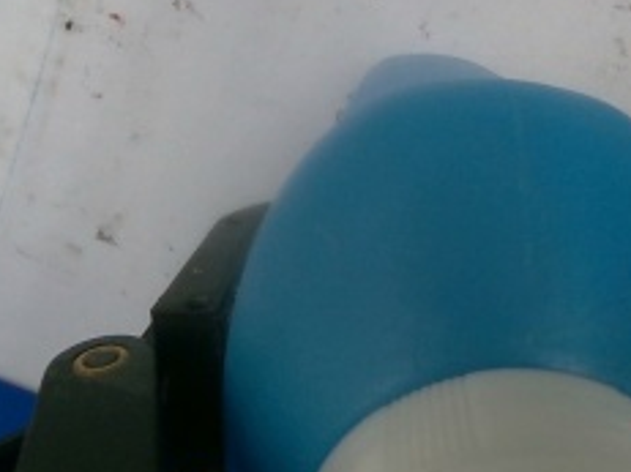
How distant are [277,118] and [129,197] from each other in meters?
0.06

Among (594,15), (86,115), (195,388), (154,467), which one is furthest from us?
(86,115)

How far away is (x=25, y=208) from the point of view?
23.2 cm

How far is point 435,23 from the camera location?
19.4 cm

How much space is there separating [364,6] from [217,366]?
0.495 feet

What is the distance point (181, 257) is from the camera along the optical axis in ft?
0.75

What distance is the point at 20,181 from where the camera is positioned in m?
0.23

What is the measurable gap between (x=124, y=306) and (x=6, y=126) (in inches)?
3.07

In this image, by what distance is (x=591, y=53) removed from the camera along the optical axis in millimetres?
190

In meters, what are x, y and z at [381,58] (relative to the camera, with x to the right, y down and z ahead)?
(0.023, -0.061, 0.200)

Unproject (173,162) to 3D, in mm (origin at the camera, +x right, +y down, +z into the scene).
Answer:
(-50, -27, 219)

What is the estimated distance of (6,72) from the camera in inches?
8.56

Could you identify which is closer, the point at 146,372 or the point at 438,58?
the point at 146,372

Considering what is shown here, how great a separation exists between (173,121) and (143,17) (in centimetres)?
3.6

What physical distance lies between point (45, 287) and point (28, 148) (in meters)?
0.05

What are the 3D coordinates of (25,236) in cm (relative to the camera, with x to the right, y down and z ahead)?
(-10.8, 0.0, 23.5)

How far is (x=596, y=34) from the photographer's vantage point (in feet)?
0.62

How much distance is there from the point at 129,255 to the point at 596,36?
7.28 inches

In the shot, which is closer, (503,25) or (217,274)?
(217,274)

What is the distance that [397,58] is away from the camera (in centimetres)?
19.8

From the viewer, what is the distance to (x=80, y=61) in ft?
0.70

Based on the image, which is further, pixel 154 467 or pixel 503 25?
pixel 503 25

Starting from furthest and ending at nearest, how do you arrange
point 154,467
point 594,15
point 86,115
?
point 86,115, point 594,15, point 154,467
